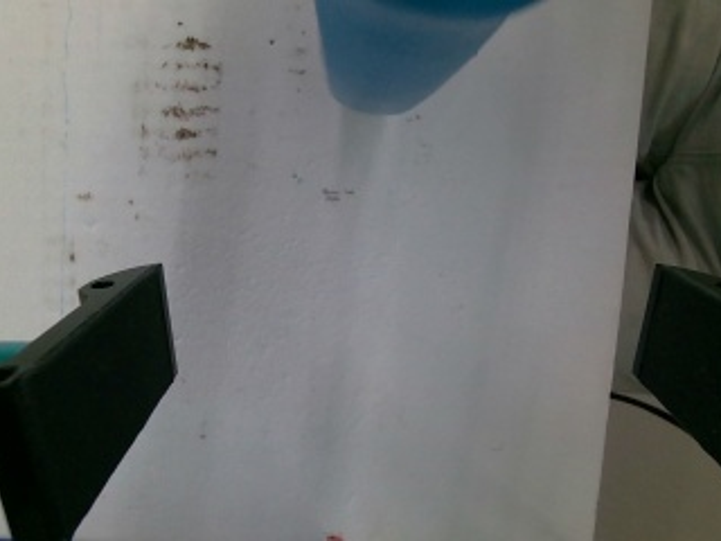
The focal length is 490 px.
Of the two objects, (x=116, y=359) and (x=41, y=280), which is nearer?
(x=116, y=359)

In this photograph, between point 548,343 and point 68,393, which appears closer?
point 68,393

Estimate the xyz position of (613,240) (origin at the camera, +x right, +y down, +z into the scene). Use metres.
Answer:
(0.138, -0.017, 0.266)

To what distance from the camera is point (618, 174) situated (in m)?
0.26

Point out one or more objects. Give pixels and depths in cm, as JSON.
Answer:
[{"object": "white sheet", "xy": [390, 339], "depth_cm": 26.2}]

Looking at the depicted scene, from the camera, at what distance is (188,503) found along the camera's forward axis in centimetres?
26.1

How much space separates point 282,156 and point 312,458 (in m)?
0.16

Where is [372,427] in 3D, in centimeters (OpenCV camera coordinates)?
(0.7, 8.5, 26.4)

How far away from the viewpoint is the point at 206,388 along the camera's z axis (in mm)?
259

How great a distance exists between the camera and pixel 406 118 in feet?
0.84

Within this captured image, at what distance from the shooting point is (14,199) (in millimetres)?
248

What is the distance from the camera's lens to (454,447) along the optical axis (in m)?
0.27

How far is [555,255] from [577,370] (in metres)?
0.07

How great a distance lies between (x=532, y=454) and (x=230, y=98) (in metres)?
0.25

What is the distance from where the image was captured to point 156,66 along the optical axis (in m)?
0.25

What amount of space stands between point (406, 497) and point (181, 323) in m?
0.15

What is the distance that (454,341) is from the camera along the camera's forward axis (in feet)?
0.87
